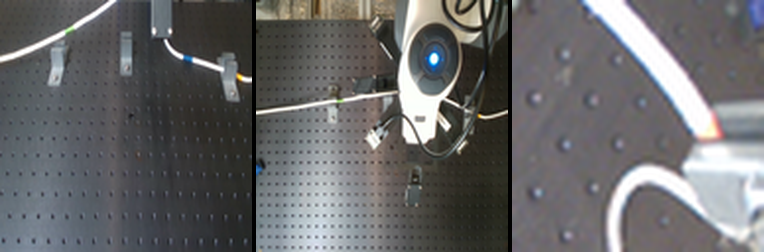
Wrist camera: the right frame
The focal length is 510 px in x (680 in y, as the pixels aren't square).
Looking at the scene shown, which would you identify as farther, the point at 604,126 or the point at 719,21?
the point at 719,21

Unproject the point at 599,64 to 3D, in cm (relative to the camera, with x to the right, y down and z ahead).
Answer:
(-2.1, -2.6, 27.8)

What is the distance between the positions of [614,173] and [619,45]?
5.5cm

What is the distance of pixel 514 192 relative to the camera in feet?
0.790

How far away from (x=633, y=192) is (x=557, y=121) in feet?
0.198

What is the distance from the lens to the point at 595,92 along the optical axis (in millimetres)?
275

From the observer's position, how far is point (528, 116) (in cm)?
24.7

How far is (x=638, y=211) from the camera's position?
29.4cm

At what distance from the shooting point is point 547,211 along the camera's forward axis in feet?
0.830

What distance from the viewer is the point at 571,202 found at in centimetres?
26.3

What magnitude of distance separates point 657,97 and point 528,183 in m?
0.096

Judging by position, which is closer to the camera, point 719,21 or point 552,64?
point 552,64

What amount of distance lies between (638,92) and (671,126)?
3.1 centimetres

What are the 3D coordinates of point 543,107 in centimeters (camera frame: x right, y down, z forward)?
(-4.8, -0.7, 25.2)

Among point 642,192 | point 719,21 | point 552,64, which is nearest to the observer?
point 552,64

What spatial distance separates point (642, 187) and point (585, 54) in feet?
0.228

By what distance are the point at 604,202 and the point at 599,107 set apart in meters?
0.040

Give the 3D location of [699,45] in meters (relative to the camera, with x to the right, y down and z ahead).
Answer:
(0.041, -0.040, 0.333)

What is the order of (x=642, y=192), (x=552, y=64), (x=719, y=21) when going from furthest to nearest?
1. (x=719, y=21)
2. (x=642, y=192)
3. (x=552, y=64)

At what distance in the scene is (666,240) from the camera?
1.015 ft

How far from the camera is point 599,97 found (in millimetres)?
277

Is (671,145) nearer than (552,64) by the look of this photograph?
No

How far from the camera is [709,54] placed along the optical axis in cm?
33.9
